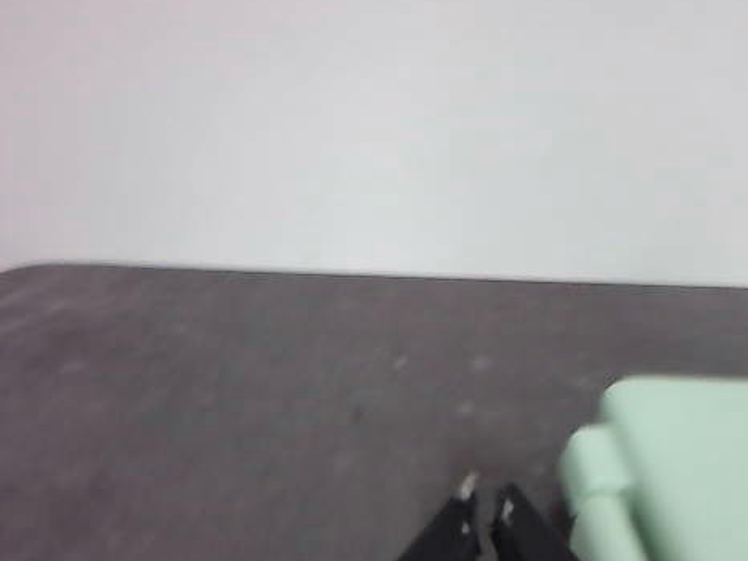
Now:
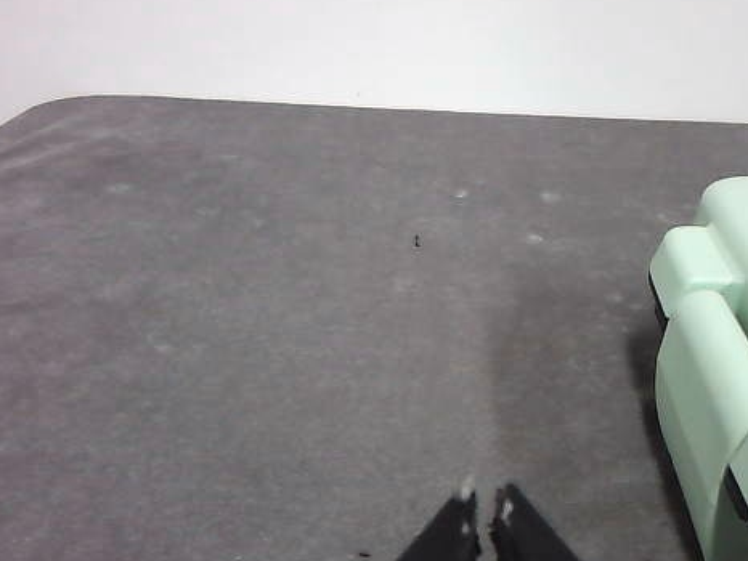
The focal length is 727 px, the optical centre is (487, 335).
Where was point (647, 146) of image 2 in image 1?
[568, 310]
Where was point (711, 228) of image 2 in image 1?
[611, 430]
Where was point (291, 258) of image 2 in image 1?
[239, 437]
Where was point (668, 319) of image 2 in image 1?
[574, 518]
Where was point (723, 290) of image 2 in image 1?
[620, 492]
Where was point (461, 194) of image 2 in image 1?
[399, 363]
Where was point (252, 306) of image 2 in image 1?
[202, 491]
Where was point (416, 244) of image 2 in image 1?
[358, 418]
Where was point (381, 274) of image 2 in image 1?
[324, 452]
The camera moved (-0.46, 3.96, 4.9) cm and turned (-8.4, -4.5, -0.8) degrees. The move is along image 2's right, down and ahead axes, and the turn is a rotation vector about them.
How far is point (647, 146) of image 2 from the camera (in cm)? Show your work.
Same point in image 1: (568, 310)
Lens distortion: small
With the camera's turn undone = (568, 310) rotated by (8.4, 4.5, 0.8) degrees = (629, 203)
Shift in y = 203 - 146 = 57 px
Pixels from centre = 203 - 335 = -132 px
Depth = (focal length * move down - pixels from centre * move ahead) / shift = (727 * 3.96 - (-132) * 4.9) / 57 = (2878.92 - (-646.8)) / 57 = 3525.72 / 57 = 61.9 cm
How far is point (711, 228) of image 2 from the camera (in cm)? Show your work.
Same point in image 1: (611, 430)
Lens distortion: small
With the camera's turn undone = (611, 430) rotated by (8.4, 4.5, 0.8) degrees = (669, 326)
Shift in y = 326 - 228 = 98 px
Pixels from centre = 326 - 335 = -9 px
Depth = (focal length * move down - pixels from centre * move ahead) / shift = (727 * 3.96 - (-9) * 4.9) / 98 = (2878.92 - (-44.1)) / 98 = 2923.02 / 98 = 29.8 cm
